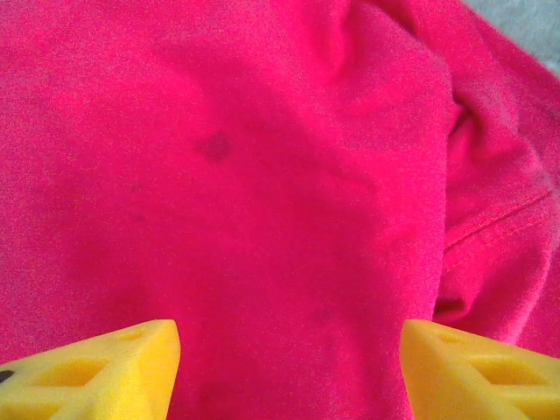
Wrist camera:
Need to know the nearer one: the point at (154, 315) or the point at (407, 381). Answer in a sentence.
The point at (407, 381) is nearer.

Tell me the distance from the viewpoint to the point at (398, 325). Give it in m. Tell me briefly.
Looks like 0.132 metres.

Quick one: depth of the point at (405, 364) (m)? Answer in a sentence.
It's 0.091 metres away.

Can you tell how far the point at (109, 391) is from the camera (m)? Answer in a sentence.
It's about 0.061 metres away.

